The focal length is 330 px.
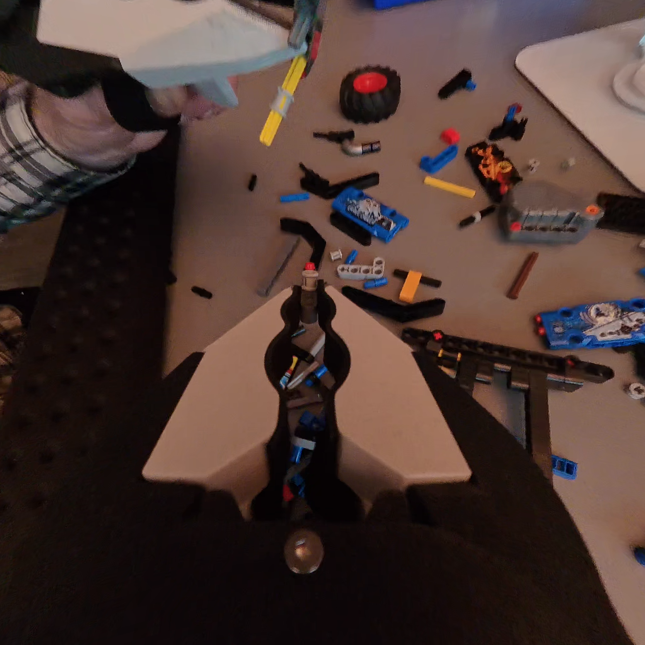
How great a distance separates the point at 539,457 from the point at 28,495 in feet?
0.82

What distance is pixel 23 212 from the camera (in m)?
0.28

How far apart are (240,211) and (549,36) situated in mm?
365

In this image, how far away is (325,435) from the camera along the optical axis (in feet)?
0.57

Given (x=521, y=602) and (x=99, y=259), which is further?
(x=99, y=259)

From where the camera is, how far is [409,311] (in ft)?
0.66

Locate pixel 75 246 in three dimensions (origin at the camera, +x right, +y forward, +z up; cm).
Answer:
(-19.0, 24.7, 5.9)

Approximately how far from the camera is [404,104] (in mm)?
320

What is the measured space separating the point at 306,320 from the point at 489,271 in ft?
0.48

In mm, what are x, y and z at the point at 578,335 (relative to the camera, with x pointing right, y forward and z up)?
(138, 188, -6)

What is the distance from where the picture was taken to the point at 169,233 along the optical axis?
0.26 m

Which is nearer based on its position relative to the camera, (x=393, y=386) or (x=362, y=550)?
(x=362, y=550)

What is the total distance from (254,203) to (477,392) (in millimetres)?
220

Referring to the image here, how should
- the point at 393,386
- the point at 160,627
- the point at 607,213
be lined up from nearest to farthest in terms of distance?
the point at 160,627
the point at 393,386
the point at 607,213

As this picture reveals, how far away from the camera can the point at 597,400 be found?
0.18 meters

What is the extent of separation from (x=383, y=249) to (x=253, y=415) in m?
0.19

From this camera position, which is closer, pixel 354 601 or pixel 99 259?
pixel 354 601

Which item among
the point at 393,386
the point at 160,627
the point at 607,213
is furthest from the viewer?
the point at 607,213

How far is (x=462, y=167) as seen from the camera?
0.27 m

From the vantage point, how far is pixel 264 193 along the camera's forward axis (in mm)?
283

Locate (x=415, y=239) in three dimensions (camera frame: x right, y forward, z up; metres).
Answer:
(0.066, 0.243, 0.061)

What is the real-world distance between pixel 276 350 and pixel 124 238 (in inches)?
8.35

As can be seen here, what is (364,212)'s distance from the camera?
0.25m
